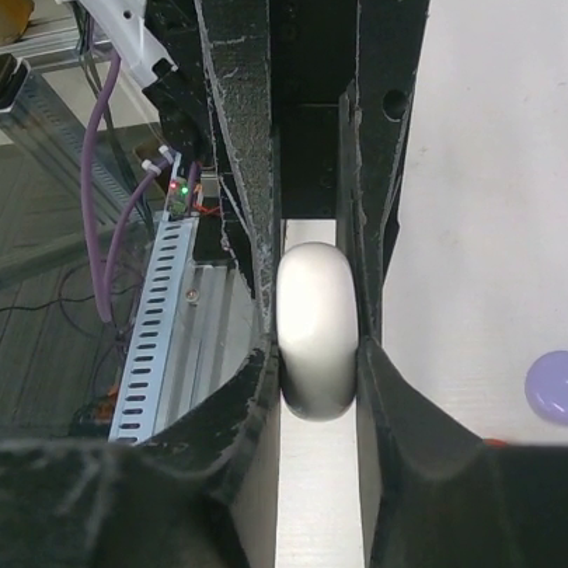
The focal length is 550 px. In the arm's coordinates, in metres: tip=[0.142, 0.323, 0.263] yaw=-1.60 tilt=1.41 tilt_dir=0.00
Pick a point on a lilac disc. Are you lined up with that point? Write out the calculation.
Lilac disc: at (564, 383)
Going straight down, the gripper lands at: (406, 494)
Error right in the image ≈ 0.108 m
Error up in the image ≈ 0.061 m
Image right, in the arm's axes = (cos(yaw), sin(yaw)) = (cos(-1.60), sin(-1.60)) = (-0.029, -1.000)
Image up, in the arm's axes = (-sin(yaw), cos(yaw)) = (1.000, -0.029)
Move = error right × image right + error up × image up = 0.108 × (-0.029, -1.000) + 0.061 × (1.000, -0.029) = (0.058, -0.110) m
Goal = tip + move = (0.142, 0.323) + (0.058, -0.110) = (0.200, 0.213) m
Length of the move = √(0.058² + (-0.110)²) = 0.124 m
Lined up (within 0.02 m)? 0.124 ≥ 0.02, so no
